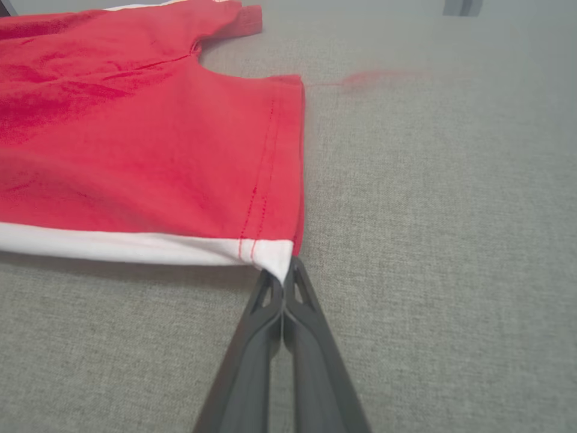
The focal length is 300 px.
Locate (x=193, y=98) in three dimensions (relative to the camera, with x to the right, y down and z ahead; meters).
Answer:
(-0.059, -0.073, 0.188)

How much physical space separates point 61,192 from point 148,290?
0.08m

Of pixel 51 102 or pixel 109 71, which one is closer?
pixel 51 102

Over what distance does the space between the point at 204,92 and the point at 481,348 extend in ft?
0.64

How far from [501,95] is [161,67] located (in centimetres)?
23.6

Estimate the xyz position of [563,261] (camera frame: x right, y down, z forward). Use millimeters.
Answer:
(117, 19, 125)

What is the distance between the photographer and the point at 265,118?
182mm

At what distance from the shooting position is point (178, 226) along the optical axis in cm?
13.4

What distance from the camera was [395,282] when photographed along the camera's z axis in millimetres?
123

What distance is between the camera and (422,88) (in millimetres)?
208

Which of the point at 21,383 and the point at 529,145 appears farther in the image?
the point at 529,145

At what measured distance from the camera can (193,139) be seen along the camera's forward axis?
168 mm

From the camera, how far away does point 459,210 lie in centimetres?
14.3

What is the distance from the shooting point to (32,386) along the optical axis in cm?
10.2

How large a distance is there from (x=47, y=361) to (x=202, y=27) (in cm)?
26.1

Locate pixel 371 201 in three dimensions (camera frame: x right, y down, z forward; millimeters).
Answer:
(40, -7, 147)

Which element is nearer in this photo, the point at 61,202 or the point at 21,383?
the point at 21,383

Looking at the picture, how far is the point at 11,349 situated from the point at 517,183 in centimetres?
24.3

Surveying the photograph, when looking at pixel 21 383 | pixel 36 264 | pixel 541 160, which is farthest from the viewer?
pixel 541 160

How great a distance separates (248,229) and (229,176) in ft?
0.12

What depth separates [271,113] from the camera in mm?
185

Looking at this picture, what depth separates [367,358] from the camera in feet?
0.34

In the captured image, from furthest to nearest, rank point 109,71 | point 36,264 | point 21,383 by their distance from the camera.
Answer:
1. point 109,71
2. point 36,264
3. point 21,383
